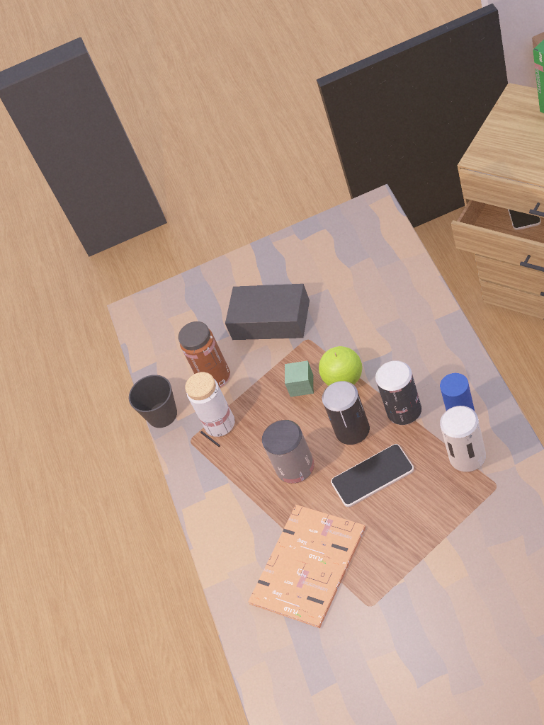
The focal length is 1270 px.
Query: Tell me how far it is between the book seen at (307, 566) and the can seen at (463, 438). Answer in a sentence.
Result: distance from the book seen at (307, 566) to the can seen at (463, 438) is roughly 0.35 meters
Query: Find the distance between the can seen at (463, 438) and the camera. Answer in a sentence.
Result: The camera depth at the can seen at (463, 438) is 2.18 meters.
Query: Out of pixel (375, 22) and the phone seen at (372, 475), which one is the farther away? Answer in a sentence.
Result: Between pixel (375, 22) and the phone seen at (372, 475), the more distant from the lens is pixel (375, 22).
Query: Does the cube seen at (299, 379) appear deeper in the image than pixel (526, 15)?
Result: no
Query: How far into the scene is the book seen at (307, 566), counting from the camera? Answer in a sentence.
Result: Along the camera's viewing axis, the book seen at (307, 566) is 2.23 meters out.
